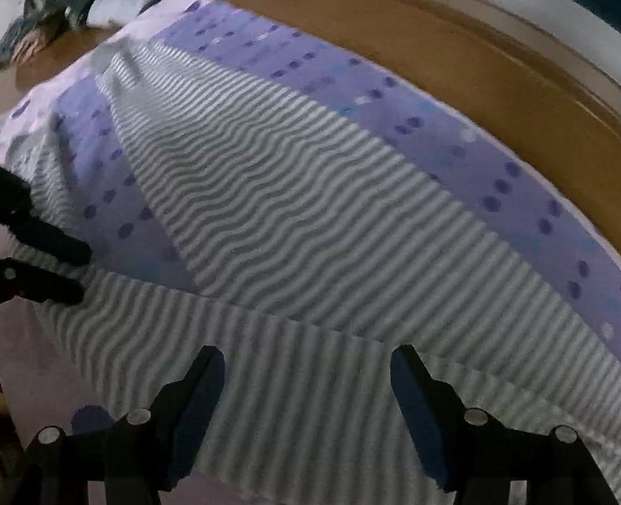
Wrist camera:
Measure the point at (219, 104) to the point at (266, 377), straight line. (Unit: mm)
222mm

For the point at (219, 104) and the point at (264, 19), whose distance to the camera is larger?
the point at (264, 19)

How far is the point at (264, 19) from the point at (396, 18)? (Unit: mm)
175mm

